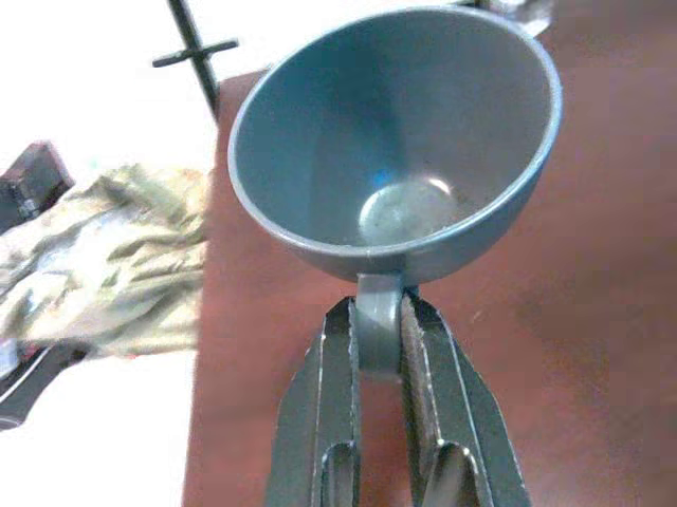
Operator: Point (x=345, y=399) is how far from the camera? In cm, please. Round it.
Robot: About 7 centimetres.
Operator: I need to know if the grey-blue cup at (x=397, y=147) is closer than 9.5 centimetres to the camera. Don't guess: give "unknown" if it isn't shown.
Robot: Nope.
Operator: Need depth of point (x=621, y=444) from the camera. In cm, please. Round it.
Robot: About 19 centimetres.
